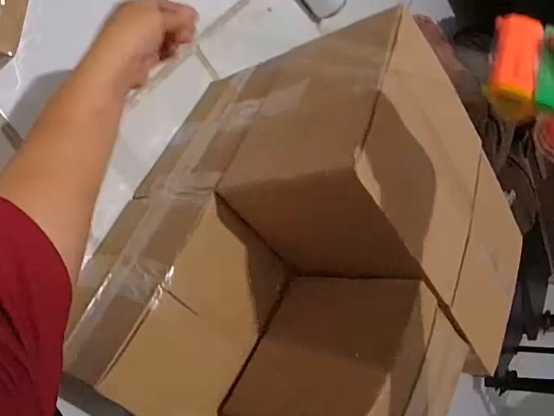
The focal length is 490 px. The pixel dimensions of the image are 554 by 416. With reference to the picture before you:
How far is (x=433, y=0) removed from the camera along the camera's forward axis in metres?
1.337

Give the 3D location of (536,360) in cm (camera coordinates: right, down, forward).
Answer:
(97.1, 56.8, 154.3)

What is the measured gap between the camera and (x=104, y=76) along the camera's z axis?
331 millimetres

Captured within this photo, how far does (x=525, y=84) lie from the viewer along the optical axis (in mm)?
293

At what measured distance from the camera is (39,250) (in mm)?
278

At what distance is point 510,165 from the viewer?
3.672 ft

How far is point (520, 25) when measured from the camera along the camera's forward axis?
0.306 meters

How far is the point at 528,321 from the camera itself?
1.645 m

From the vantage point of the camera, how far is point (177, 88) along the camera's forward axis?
666mm

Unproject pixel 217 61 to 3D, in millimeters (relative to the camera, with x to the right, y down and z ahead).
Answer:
(-87, -223, 724)

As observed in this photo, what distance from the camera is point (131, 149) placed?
627 millimetres
